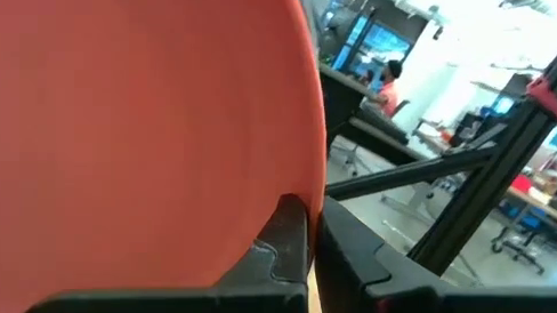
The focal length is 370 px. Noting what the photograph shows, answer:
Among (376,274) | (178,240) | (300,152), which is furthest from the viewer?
(178,240)

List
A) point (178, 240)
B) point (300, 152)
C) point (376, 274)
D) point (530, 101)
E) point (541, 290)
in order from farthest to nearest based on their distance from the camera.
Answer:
point (530, 101) > point (178, 240) > point (300, 152) > point (376, 274) > point (541, 290)

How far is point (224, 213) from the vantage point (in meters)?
0.131

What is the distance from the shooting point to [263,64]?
0.348ft

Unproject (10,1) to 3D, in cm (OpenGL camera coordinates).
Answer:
(-8.4, 4.8, -11.4)

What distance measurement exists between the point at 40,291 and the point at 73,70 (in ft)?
0.294

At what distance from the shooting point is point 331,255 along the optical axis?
0.080m

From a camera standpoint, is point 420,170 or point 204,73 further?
point 420,170

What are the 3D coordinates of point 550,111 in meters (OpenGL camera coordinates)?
(0.302, 0.050, -0.406)

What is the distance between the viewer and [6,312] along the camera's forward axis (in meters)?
0.146

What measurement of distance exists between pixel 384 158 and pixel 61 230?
95.6cm

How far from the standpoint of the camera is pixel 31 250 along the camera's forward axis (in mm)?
143

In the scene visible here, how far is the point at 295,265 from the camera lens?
6.6 cm

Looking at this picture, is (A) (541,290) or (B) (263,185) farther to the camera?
(B) (263,185)

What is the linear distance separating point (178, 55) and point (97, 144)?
45 mm

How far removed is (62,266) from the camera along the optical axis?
0.145 metres

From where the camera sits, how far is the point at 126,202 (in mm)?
138

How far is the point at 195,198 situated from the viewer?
0.134 m

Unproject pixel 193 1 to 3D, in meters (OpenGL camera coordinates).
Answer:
(-0.025, 0.045, -0.107)

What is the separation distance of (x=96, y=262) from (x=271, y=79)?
101mm

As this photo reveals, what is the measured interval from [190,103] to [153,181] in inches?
1.30

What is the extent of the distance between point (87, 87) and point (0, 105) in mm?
32
